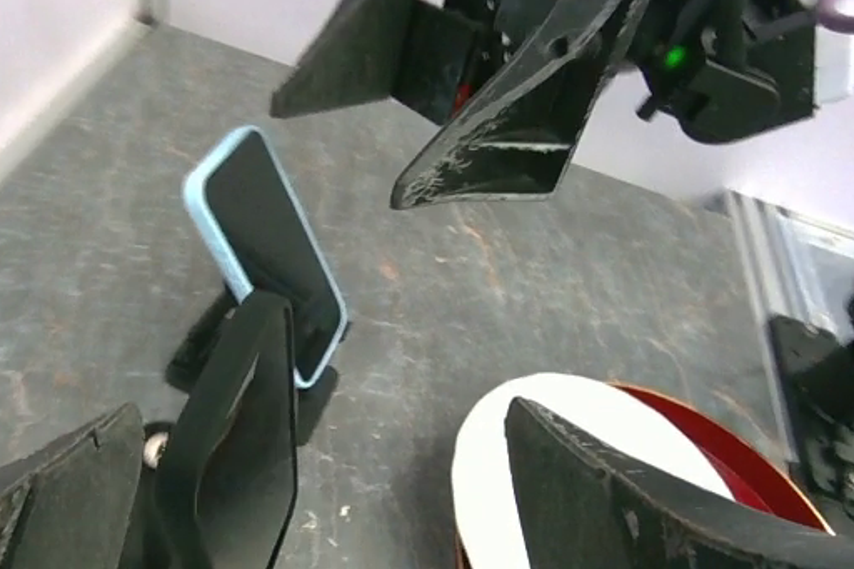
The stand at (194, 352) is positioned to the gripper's left.
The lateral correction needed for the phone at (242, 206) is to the left.
